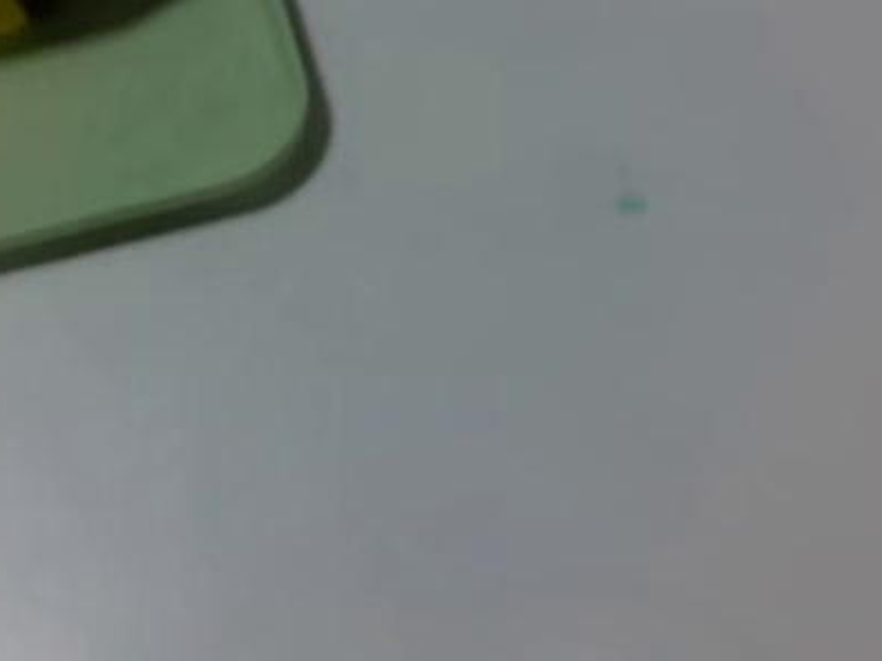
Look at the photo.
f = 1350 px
**Question:** The tray at x=164, y=128 left of the gripper? Reply YES or NO.
**Answer:** YES.

**Question:** Would moving the gripper 60 cm in its pointing direction leave it still before the tray at x=164, y=128? Reply YES or NO.
**Answer:** NO.

